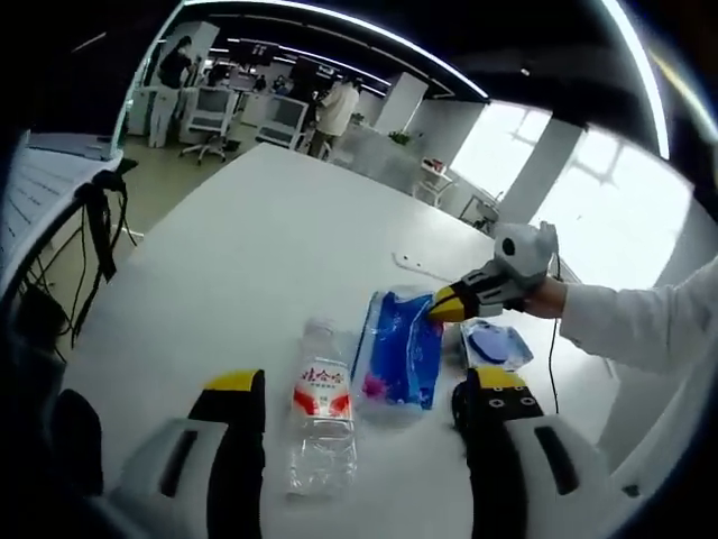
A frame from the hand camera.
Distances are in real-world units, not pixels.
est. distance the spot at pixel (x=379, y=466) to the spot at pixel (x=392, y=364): 11.3 centimetres.
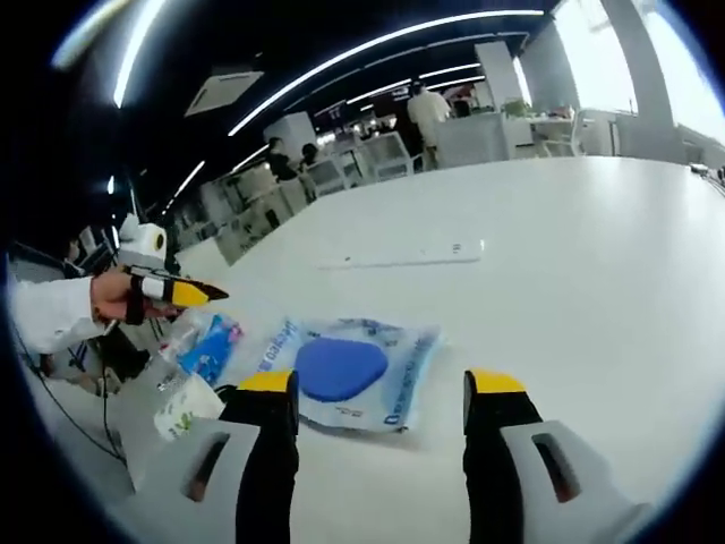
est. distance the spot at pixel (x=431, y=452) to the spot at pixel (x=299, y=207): 373.2 centimetres.
